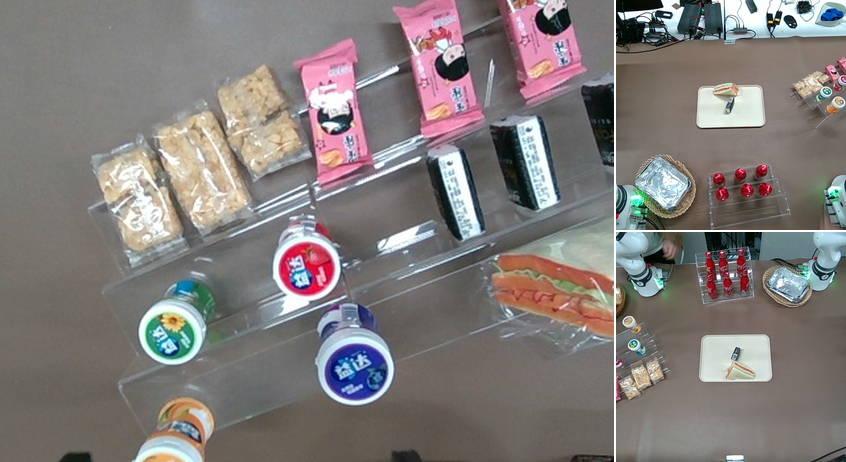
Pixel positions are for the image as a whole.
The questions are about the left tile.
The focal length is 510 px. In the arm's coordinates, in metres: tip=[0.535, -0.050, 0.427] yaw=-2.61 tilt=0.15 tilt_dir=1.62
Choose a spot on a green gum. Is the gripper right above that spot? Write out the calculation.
Green gum: pixel (172, 331)
Where the gripper would land: (291, 262)
Error right in the image ≈ -0.101 m
Error up in the image ≈ -0.060 m
Image right, in the arm's axes = (cos(yaw), sin(yaw)) = (cos(-2.61), sin(-2.61)) = (-0.862, -0.507)
Image up, in the arm's axes = (-sin(yaw), cos(yaw)) = (0.507, -0.862)
Move = error right × image right + error up × image up = -0.101 × (-0.862, -0.507) + (-0.060) × (0.507, -0.862) = (0.057, 0.103) m
New position = tip + move = (0.535, -0.050) + (0.057, 0.103) = (0.592, 0.053) m
Distance to move = √(0.057² + 0.103²) = 0.118 m
Lined up (within 0.02 m)? 0.118 ≥ 0.02, so no
